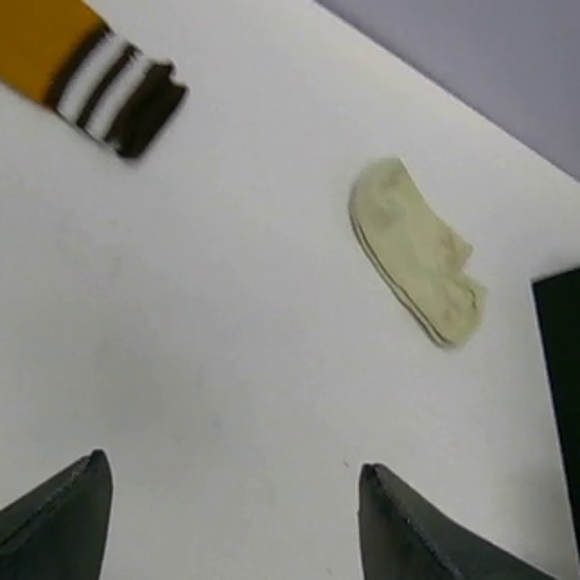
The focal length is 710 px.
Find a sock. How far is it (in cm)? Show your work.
Pixel: (413, 248)
Edges: (358, 180), (479, 326)
Apparent span = √((479 - 358)² + (326 - 180)²) = 190 px
Real span ≈ 15.2 cm
Distance = focal length · real span / apparent span = 710 · 15.2 / 190 = 56.8 cm
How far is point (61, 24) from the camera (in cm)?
42.7
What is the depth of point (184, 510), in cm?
43.6
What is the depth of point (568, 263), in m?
0.650
